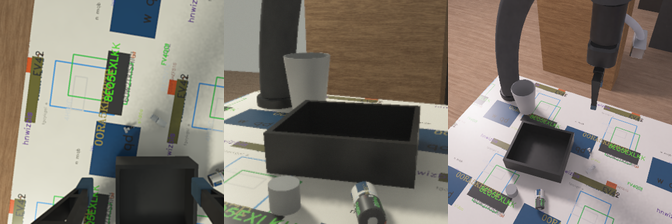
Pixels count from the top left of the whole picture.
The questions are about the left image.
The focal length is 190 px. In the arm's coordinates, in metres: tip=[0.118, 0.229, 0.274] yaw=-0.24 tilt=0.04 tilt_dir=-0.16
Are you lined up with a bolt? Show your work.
Bolt: at (127, 129)
Where the gripper would land: (128, 130)
Gap right in the picture ≈ -0.001 m
Gap up in the picture ≈ 0.004 m
Picture right, in the arm's axes = (cos(yaw), sin(yaw)) = (cos(-0.24), sin(-0.24)) = (0.971, -0.238)
Picture up, in the arm's axes = (-sin(yaw), cos(yaw)) = (0.238, 0.971)
Move = gap right × picture right + gap up × picture up = -0.001 × (0.971, -0.238) + 0.004 × (0.238, 0.971) = (0.000, 0.004) m
New position = tip + move = (0.118, 0.229) + (0.000, 0.004) = (0.118, 0.233) m
Length of the move = √(0.000² + 0.004²) = 0.004 m
Lined up (within 0.02 m)? 0.004 < 0.02, so yes
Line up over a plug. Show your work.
Plug: at (158, 121)
Where the gripper would land: (128, 130)
Gap right in the picture ≈ 0.061 m
Gap up in the picture ≈ 0.021 m
Picture right, in the arm's axes = (cos(yaw), sin(yaw)) = (cos(-0.24), sin(-0.24)) = (0.971, -0.238)
Picture up, in the arm's axes = (-sin(yaw), cos(yaw)) = (0.238, 0.971)
Move = gap right × picture right + gap up × picture up = 0.061 × (0.971, -0.238) + 0.021 × (0.238, 0.971) = (0.064, 0.006) m
New position = tip + move = (0.118, 0.229) + (0.064, 0.006) = (0.182, 0.235) m
Length of the move = √(0.064² + 0.006²) = 0.064 m
Lined up already (within 0.02 m)? 0.064 ≥ 0.02, so no
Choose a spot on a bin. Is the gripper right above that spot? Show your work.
Bin: at (155, 190)
Where the gripper would land: (128, 130)
Gap right in the picture ≈ 0.056 m
Gap up in the picture ≈ -0.129 m
Picture right, in the arm's axes = (cos(yaw), sin(yaw)) = (cos(-0.24), sin(-0.24)) = (0.971, -0.238)
Picture up, in the arm's axes = (-sin(yaw), cos(yaw)) = (0.238, 0.971)
Move = gap right × picture right + gap up × picture up = 0.056 × (0.971, -0.238) + (-0.129) × (0.238, 0.971) = (0.024, -0.139) m
New position = tip + move = (0.118, 0.229) + (0.024, -0.139) = (0.142, 0.090) m
Length of the move = √(0.024² + (-0.139)²) = 0.141 m
Lined up (within 0.02 m)? 0.141 ≥ 0.02, so no
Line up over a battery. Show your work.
Battery: at (222, 177)
Where the gripper would land: (128, 130)
Gap right in the picture ≈ 0.189 m
Gap up in the picture ≈ -0.095 m
Picture right, in the arm's axes = (cos(yaw), sin(yaw)) = (cos(-0.24), sin(-0.24)) = (0.971, -0.238)
Picture up, in the arm's axes = (-sin(yaw), cos(yaw)) = (0.238, 0.971)
Move = gap right × picture right + gap up × picture up = 0.189 × (0.971, -0.238) + (-0.095) × (0.238, 0.971) = (0.161, -0.137) m
New position = tip + move = (0.118, 0.229) + (0.161, -0.137) = (0.279, 0.092) m
Length of the move = √(0.161² + (-0.137)²) = 0.211 m
Lined up already (within 0.02 m)? 0.211 ≥ 0.02, so no
